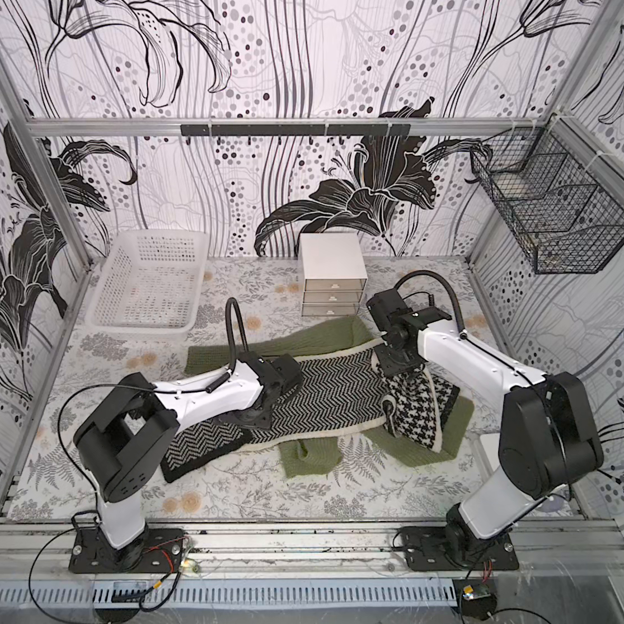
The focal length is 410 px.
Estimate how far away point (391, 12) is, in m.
0.78
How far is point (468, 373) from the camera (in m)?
0.56
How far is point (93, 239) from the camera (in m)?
1.22
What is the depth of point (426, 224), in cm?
118.8
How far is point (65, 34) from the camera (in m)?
0.80
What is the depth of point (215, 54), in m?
0.83
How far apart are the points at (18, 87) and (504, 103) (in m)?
1.07
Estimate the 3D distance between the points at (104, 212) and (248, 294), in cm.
46.1
